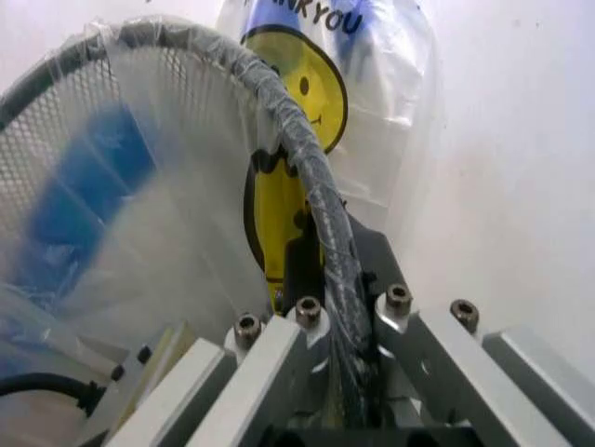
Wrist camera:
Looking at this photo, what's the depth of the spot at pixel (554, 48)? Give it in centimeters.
The depth is 32.3 centimeters.
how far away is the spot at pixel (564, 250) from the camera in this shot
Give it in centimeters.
It's about 35.6 centimeters away.
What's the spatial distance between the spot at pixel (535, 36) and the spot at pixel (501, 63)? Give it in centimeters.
I get 3.6 centimeters.
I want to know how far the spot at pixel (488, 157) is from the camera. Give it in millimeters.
Depth: 357 millimeters.
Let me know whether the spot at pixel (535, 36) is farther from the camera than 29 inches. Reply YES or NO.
NO.
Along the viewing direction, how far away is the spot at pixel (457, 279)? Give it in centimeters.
39.8 centimeters or so.
